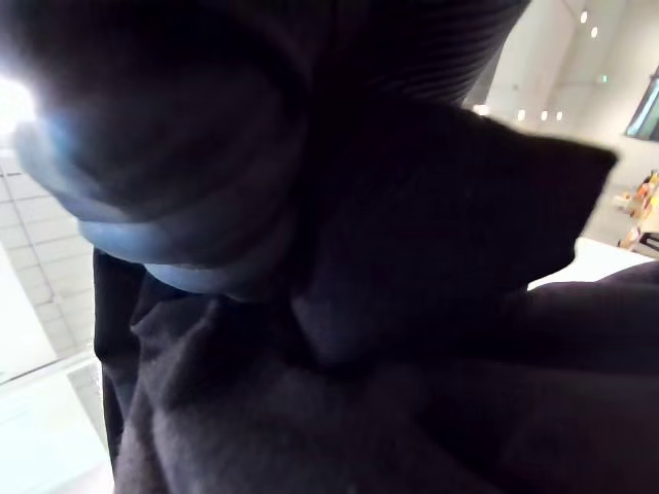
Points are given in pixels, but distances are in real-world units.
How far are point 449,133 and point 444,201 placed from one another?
14mm

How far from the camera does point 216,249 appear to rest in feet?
0.201

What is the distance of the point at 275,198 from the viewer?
0.061 metres

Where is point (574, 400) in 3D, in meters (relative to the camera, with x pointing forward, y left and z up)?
(0.066, -0.054, -0.030)

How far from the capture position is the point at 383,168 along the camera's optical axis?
0.063 meters

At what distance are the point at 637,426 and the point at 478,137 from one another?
68mm

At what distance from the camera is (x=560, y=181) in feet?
0.205

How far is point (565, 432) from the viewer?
61 mm

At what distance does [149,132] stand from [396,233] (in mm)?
48

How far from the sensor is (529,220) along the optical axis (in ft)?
0.213

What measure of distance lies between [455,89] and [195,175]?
0.225 feet

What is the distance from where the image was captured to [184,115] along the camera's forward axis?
0.044m

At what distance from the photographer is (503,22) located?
0.070 m

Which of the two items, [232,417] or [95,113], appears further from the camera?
[232,417]

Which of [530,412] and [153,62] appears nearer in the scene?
[153,62]

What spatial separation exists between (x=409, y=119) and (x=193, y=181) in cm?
4.4

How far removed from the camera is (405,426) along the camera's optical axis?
6.3cm

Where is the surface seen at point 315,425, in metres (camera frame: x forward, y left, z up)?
(0.062, 0.001, -0.033)

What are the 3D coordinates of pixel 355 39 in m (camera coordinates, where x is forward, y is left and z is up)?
(0.064, -0.007, 0.046)

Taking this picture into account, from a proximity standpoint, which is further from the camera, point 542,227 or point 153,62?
point 542,227

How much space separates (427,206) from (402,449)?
0.048 metres
